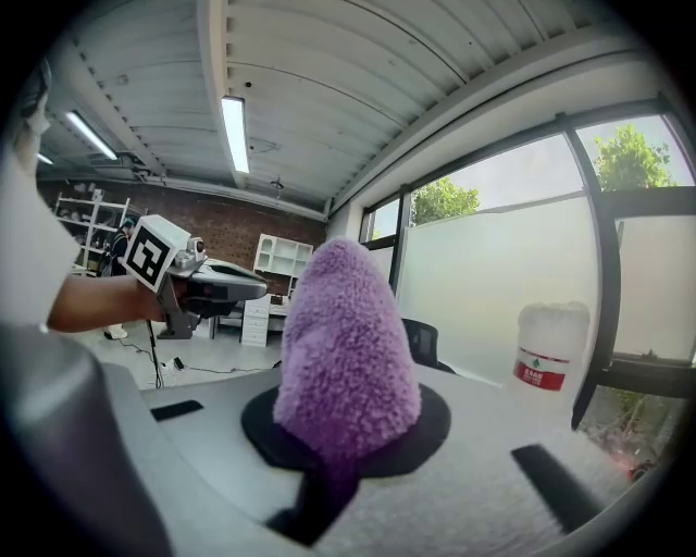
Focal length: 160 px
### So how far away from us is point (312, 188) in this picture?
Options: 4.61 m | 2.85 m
2.85 m

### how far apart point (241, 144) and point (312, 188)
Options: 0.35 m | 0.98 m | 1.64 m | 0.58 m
1.64 m

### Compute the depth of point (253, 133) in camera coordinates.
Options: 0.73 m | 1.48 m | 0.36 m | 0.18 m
1.48 m

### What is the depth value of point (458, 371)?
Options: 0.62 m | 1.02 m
1.02 m

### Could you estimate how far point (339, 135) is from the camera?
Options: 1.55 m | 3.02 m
1.55 m

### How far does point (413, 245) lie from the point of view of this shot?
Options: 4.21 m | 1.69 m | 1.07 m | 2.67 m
1.69 m

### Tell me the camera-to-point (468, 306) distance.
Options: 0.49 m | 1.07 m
1.07 m

